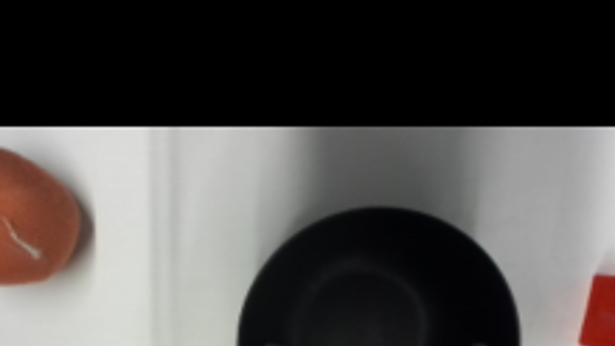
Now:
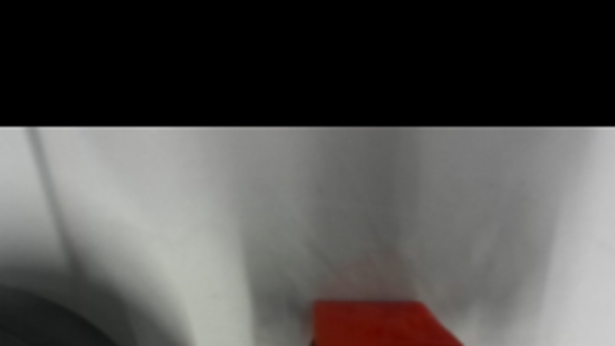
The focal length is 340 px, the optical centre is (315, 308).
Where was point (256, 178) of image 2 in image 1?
[550, 194]
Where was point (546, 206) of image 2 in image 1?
out of view
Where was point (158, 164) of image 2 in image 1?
[493, 181]
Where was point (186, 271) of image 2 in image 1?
[492, 246]
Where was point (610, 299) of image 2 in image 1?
out of view
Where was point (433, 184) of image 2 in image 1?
out of view
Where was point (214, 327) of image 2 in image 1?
hidden
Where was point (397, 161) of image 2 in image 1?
out of view
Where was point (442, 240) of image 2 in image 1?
out of view
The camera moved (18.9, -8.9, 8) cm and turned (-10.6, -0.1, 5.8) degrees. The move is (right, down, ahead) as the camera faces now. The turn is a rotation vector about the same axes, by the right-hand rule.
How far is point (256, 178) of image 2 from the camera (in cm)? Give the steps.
Match in image 1: (550, 194)
Lens distortion: small
With the camera's turn undone = (550, 194) rotated by (10.6, 0.1, -5.8) degrees = (555, 92)
Disparity in x = 555 - 256 = 299 px
Pixels from centre = 555 - 315 = 240 px
Depth = (focal length × move right - pixels from centre × move ahead) / disparity = (340 × 18.9 - 240 × 8) / 299 = (6426 - 1920) / 299 = 4506 / 299 = 15.1 cm
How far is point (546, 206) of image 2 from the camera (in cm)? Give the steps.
Match in image 1: out of view, so can't triangulate
Depth by eye ≈ 15.3 cm
